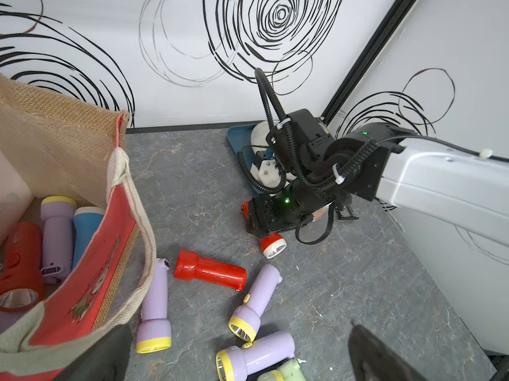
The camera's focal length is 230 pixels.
> how far forward must the claw go to be level with the red flashlight located at (193, 267)
about 0.220 m
> Is the red flashlight located at (193, 267) to your left, gripper-wise? True or false?
true
